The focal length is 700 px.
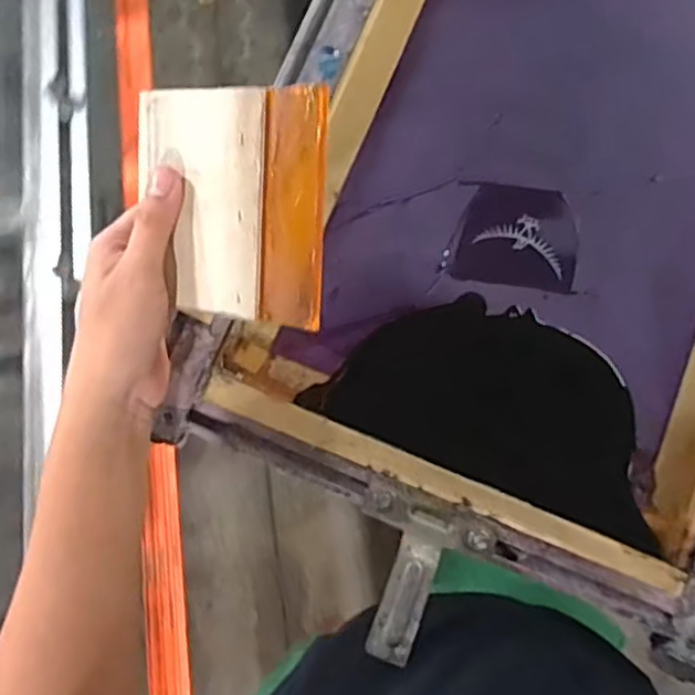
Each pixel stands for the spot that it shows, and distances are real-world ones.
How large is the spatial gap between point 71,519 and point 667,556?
0.363 metres

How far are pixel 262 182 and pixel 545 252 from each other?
0.718 ft

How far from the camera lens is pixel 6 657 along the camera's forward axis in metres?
0.374

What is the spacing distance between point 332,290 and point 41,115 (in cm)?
53.3

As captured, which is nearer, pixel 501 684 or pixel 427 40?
pixel 501 684

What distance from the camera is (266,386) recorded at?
1.503ft

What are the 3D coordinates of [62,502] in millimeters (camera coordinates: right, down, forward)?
(-151, 79, 373)

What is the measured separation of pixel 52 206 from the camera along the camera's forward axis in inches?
29.74

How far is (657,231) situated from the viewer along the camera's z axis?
0.480 metres

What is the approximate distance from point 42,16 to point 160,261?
64.6 centimetres

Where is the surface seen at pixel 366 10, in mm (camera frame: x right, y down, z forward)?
(12, -232, 456)

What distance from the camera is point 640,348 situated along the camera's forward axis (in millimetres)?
471

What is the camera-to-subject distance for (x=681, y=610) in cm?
43.9

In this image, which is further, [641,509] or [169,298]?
[641,509]

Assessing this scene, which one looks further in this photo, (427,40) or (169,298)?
(427,40)

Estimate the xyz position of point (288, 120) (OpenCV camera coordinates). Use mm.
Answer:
(-29, -113, 333)

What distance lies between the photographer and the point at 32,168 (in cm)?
79.0

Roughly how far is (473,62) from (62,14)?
59.0 centimetres

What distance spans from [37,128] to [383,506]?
640mm

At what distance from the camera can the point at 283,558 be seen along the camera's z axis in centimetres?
141.9

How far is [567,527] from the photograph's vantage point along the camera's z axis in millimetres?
442
